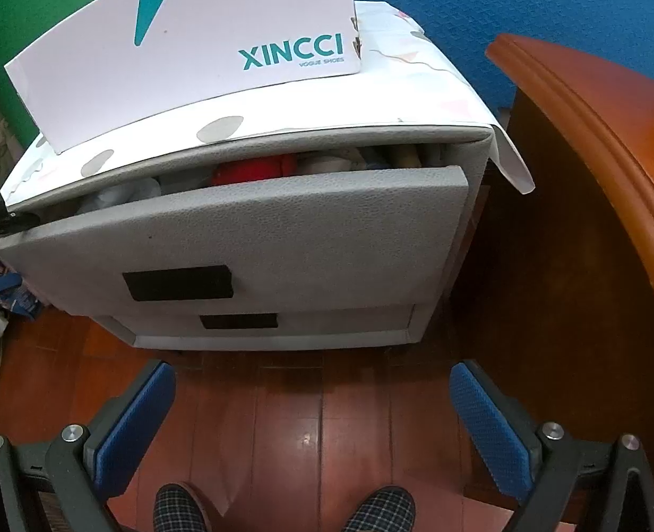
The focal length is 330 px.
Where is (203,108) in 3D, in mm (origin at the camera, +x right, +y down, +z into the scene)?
(-86, -112, 201)

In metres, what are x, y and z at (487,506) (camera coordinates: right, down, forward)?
(0.264, 0.385, 0.374)

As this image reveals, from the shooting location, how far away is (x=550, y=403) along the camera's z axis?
0.731ft

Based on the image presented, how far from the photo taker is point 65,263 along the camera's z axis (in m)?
0.23

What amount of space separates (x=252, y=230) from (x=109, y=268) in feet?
0.47

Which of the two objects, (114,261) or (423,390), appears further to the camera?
(423,390)

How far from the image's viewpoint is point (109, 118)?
204mm

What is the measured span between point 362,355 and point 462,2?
2.068ft

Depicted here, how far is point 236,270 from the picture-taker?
0.24 metres

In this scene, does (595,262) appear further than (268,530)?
No

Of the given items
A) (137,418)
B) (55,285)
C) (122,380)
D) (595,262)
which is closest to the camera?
(137,418)

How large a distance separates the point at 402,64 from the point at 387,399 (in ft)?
1.55

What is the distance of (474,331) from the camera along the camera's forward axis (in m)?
0.46

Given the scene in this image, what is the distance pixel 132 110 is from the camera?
20.3 cm

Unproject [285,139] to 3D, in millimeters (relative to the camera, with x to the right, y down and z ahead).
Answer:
(-23, -71, 172)

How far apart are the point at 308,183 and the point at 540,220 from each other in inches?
8.56

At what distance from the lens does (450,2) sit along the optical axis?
377 millimetres

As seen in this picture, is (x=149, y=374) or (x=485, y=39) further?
(x=485, y=39)

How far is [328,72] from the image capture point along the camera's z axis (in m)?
0.20

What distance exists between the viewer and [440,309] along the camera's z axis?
58.0 centimetres

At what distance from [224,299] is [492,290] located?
1.048 ft

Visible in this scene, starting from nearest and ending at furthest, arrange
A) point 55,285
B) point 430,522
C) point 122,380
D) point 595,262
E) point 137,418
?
1. point 137,418
2. point 595,262
3. point 55,285
4. point 430,522
5. point 122,380

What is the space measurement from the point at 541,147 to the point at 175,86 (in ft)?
0.98
